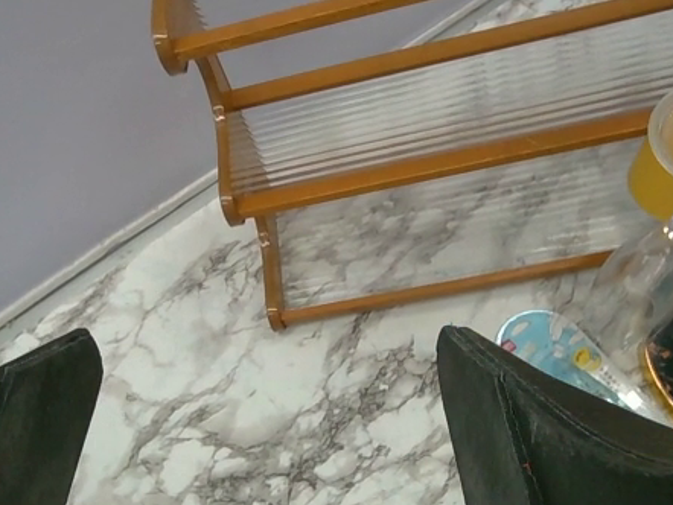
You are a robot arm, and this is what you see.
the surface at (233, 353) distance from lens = 60 cm
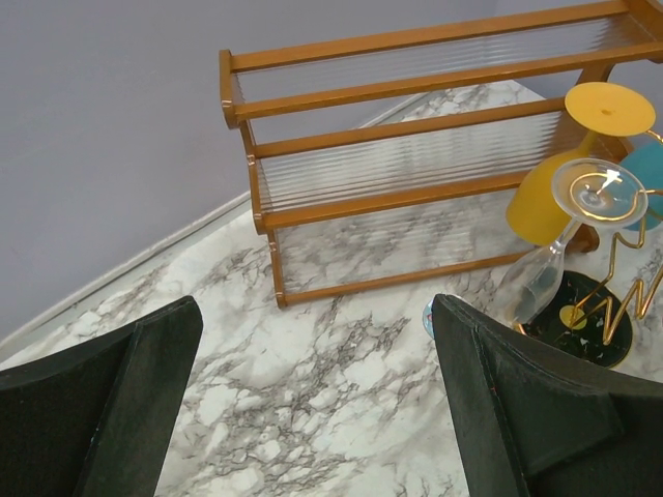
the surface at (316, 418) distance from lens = 53 cm
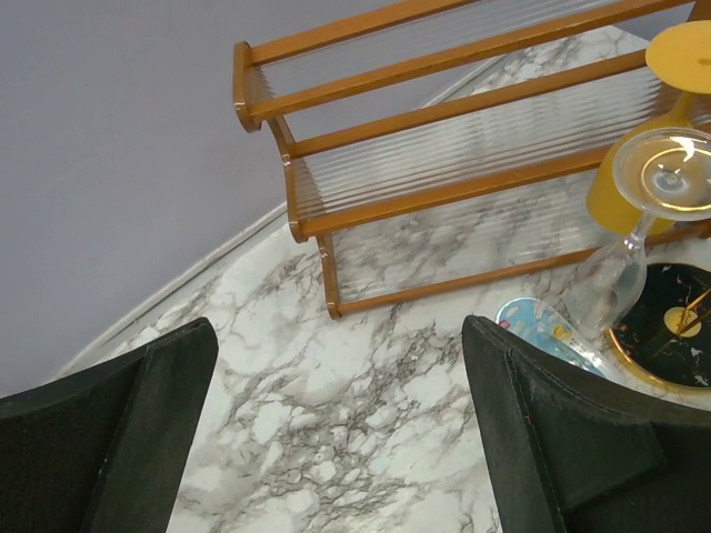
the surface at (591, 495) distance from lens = 7 cm
